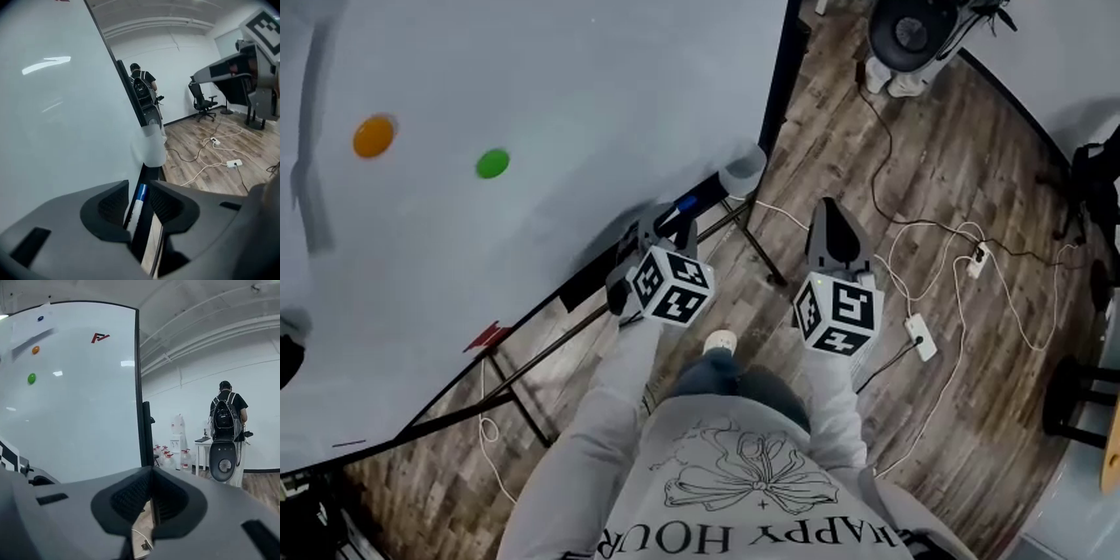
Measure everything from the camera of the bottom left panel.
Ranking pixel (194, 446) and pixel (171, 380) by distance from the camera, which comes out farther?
Pixel (171, 380).
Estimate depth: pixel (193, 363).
214 cm.
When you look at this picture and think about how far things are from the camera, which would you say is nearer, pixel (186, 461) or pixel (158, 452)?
Pixel (186, 461).
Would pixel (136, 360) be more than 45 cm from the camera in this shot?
No.
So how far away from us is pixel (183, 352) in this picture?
190 cm.
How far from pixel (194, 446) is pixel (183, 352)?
240 cm.
